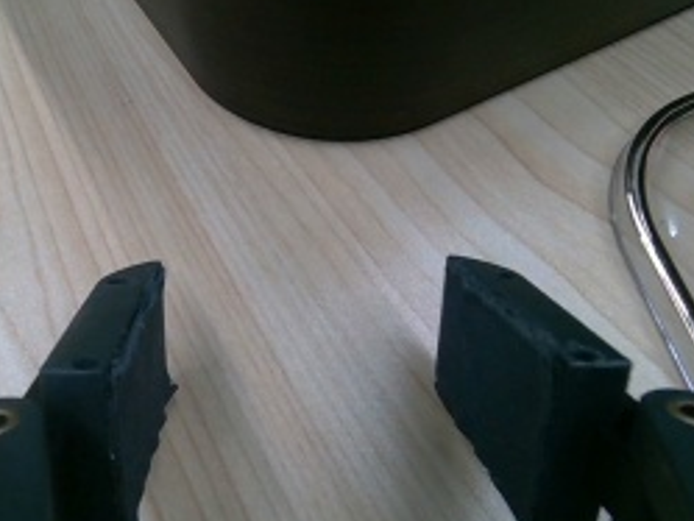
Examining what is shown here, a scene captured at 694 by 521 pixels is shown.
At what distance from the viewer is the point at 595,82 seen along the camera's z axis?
15.7cm

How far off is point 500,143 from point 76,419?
112 mm

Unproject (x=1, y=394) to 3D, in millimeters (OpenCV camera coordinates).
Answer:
(-62, 24, 100)

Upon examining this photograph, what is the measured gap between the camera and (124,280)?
8.2 centimetres

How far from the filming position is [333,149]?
0.452ft

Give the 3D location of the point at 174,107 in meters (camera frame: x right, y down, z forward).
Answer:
(-0.041, -0.037, 0.141)

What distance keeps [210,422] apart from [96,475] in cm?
4.1

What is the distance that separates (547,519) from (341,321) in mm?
53

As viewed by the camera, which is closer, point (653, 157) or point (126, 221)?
point (126, 221)

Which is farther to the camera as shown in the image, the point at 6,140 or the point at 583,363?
the point at 6,140

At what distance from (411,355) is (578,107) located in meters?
0.08

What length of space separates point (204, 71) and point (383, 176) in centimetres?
4.8

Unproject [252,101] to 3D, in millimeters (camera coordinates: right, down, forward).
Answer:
(-21, -35, 133)

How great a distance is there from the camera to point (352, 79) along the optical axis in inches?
4.86

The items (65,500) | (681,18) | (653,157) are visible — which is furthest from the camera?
(681,18)

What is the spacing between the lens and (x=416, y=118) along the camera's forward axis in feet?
0.45

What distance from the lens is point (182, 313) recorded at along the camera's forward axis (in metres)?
0.11

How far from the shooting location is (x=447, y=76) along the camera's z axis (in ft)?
0.43

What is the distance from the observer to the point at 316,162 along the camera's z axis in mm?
135

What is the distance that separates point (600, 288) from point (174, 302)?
0.270 ft

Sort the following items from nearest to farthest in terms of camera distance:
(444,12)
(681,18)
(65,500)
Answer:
(65,500) → (444,12) → (681,18)

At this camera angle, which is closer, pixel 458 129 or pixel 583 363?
pixel 583 363

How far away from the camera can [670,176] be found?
14.2 centimetres
